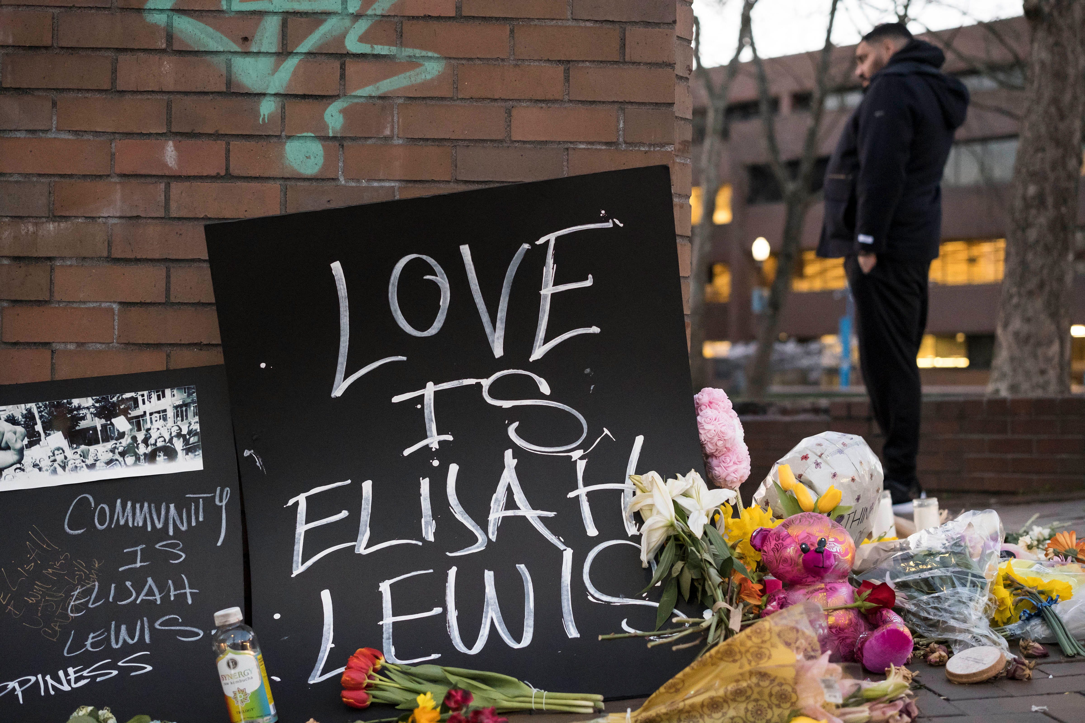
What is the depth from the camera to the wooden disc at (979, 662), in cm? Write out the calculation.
Edge pixels: (945, 672), (1006, 658)
True span across the view ~ 14.1 cm
Apparent span = sqrt((1006 - 945)**2 + (672 - 658)**2) = 63 px
Focal length ~ 840 px
Distance = focal length * true span / apparent span = 840 * 14.1 / 63 = 188.0 cm
